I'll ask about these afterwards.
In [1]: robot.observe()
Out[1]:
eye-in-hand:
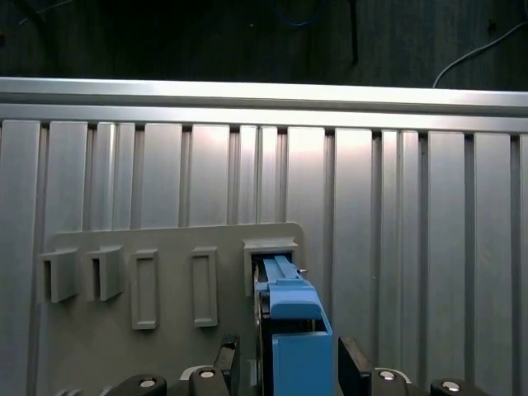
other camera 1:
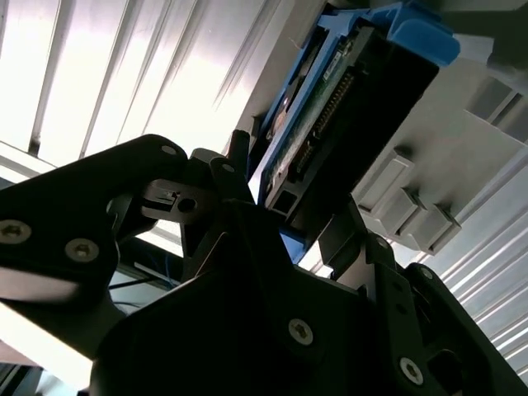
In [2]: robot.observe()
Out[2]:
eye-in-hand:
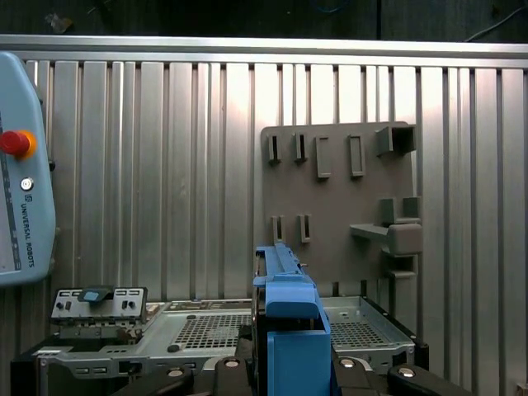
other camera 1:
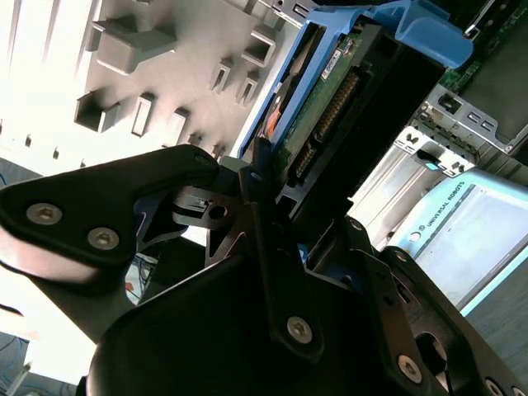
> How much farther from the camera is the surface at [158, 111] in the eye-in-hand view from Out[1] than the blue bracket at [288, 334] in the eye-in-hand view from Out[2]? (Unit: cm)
15.9 centimeters.
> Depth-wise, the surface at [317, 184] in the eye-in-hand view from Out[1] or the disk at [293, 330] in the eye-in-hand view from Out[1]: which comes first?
The disk at [293, 330] in the eye-in-hand view from Out[1].
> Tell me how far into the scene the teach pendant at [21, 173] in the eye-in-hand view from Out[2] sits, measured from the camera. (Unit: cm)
Approx. 40.2 centimeters.
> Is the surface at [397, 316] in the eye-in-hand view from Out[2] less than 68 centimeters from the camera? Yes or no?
Yes.
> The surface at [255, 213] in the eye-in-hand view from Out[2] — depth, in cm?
Approx. 45.2 centimeters.
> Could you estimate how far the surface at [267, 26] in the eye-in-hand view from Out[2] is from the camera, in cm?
Approx. 130.2 centimeters.
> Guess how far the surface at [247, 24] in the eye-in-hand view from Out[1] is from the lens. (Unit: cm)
Approx. 112.2 centimeters.
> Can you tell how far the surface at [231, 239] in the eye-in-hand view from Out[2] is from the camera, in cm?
Approx. 45.1 centimeters.
